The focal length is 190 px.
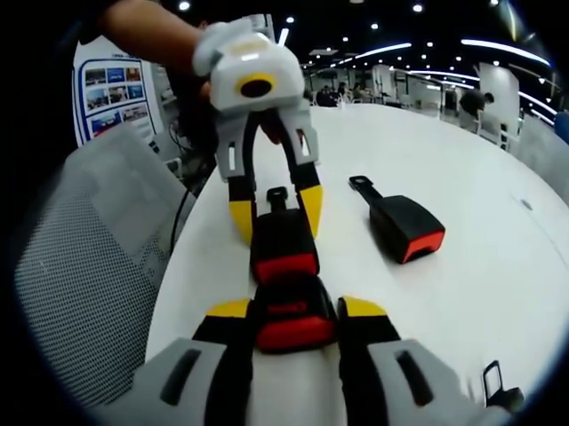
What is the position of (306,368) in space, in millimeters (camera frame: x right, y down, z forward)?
(9, 94, 88)

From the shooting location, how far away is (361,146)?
0.384m

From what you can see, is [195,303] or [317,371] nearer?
[317,371]

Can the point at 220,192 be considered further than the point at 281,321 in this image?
Yes

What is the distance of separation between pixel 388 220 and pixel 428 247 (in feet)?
0.143

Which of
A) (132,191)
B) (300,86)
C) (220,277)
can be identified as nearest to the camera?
(300,86)

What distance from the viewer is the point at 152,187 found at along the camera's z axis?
0.214 m

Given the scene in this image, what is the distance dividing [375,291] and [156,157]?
33.8cm

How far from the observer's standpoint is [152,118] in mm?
1451

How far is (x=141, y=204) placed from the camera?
0.189 meters

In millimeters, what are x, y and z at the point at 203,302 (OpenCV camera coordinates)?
(-75, 73, 135)

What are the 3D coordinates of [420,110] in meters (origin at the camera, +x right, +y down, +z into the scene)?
(3.870, -3.185, 3.889)

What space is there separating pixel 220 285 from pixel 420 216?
0.616 feet

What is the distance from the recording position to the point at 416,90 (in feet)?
12.027

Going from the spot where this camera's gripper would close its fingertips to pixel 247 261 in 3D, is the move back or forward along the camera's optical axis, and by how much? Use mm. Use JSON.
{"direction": "forward", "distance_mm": 43}

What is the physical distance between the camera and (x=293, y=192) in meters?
0.256

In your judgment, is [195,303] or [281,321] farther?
[195,303]

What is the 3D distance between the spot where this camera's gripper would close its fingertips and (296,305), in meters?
0.028

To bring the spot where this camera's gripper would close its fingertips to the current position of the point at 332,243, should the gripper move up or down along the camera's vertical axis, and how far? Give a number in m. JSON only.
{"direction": "up", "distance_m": 0.037}

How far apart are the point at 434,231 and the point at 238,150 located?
0.184m

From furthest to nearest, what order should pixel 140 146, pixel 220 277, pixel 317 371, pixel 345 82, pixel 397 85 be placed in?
pixel 345 82 > pixel 397 85 > pixel 140 146 > pixel 220 277 > pixel 317 371

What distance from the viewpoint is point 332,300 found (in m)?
0.125

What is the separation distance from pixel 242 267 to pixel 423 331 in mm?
160

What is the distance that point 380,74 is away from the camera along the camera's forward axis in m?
3.948

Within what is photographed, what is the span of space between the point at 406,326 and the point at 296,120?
19.1 cm

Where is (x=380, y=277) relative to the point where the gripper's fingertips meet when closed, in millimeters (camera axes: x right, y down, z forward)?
(68, -13, 7)

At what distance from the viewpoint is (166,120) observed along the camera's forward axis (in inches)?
66.01
